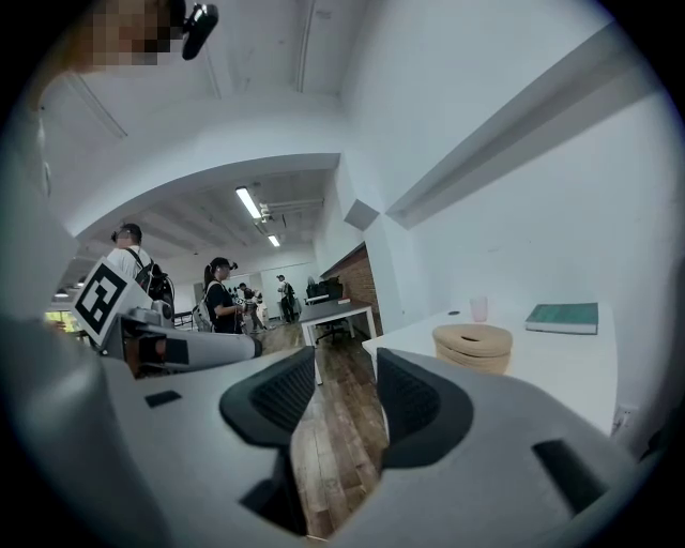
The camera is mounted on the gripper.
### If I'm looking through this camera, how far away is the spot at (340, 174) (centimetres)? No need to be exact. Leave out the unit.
132

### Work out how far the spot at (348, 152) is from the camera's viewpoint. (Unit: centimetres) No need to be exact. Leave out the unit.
114

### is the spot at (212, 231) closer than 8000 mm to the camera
Yes.

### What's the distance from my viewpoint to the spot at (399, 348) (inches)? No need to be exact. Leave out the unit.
22

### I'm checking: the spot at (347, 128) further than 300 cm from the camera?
No.

